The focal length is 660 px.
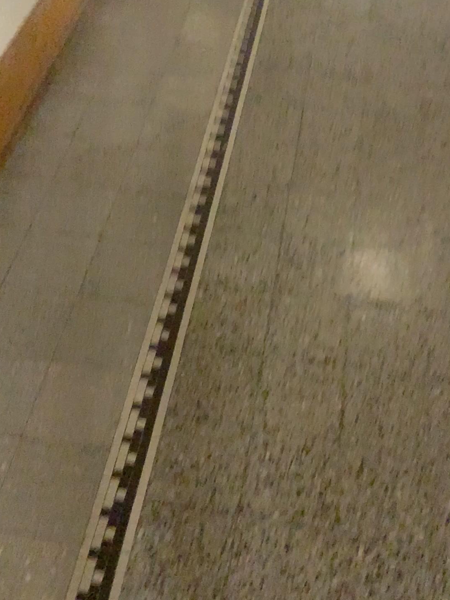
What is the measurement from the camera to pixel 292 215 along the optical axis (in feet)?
6.25

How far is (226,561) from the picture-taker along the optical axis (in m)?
1.33

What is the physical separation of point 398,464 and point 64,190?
1.22 metres

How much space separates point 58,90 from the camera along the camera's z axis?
89.4 inches

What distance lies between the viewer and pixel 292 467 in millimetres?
1442

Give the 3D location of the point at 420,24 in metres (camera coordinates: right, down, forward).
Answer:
(0.76, -1.07, 2.52)

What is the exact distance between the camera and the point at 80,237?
185 cm

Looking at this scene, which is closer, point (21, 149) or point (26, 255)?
point (26, 255)

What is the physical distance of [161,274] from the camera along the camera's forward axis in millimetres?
1770

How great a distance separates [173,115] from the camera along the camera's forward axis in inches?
85.9

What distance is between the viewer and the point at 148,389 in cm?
156

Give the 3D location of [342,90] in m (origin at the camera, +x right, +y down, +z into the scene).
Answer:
(0.41, -0.73, 2.27)

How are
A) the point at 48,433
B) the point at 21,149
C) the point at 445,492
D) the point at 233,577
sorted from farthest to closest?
the point at 21,149 > the point at 48,433 > the point at 445,492 > the point at 233,577

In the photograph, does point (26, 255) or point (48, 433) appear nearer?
point (48, 433)

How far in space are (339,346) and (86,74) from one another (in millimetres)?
1371

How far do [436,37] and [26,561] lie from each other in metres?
2.24

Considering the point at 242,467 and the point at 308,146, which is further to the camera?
the point at 308,146

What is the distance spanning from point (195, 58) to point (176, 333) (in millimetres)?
1195

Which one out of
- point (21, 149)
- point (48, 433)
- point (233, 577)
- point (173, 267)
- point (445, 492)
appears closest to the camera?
point (233, 577)

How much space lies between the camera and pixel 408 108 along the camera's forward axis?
2.21 m

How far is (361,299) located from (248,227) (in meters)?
0.39

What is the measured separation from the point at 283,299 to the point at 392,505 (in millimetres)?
582

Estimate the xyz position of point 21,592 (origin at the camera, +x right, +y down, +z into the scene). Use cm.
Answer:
(-39, 56, 130)
